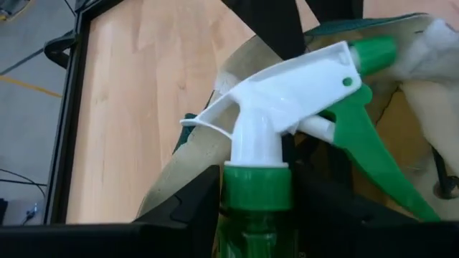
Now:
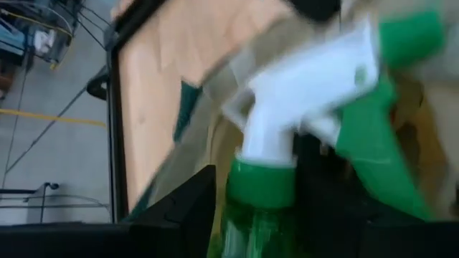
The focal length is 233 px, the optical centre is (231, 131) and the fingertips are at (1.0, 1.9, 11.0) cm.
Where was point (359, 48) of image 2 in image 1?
[341, 60]
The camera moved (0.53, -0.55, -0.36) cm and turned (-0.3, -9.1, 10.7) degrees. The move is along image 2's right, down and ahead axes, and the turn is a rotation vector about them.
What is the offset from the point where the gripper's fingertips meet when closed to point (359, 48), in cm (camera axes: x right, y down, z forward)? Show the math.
Match in image 1: (341, 60)
Lens distortion: small
Corrected for the turn = (341, 60) rotated by (0.3, 9.1, -10.7) degrees = (373, 28)
Disparity in y = 28 - 48 = -20 px
Pixels from centre = 28 - 131 = -103 px
Depth = (focal length · move down - pixels from centre · move ahead) / disparity = (233 · (-0.55) - (-103) · (-0.36)) / (-20) = (-128.15 - 37.08) / (-20) = -165.23 / (-20) = 8.3 cm
Right of the camera = (x - centre x) · depth / focal length = (359 - 231) · 8.3 / 233 = 4.6 cm
Down from the camera = (y - centre y) · depth / focal length = (48 - 131) · 8.3 / 233 = -3.0 cm
Offset = (right, down, depth) - fingertips = (4.6, -3.0, 8.3) - (1.0, 1.9, 11.0) = (3.6, -4.9, -2.7) cm
Would closing now pinch that exact spot? no
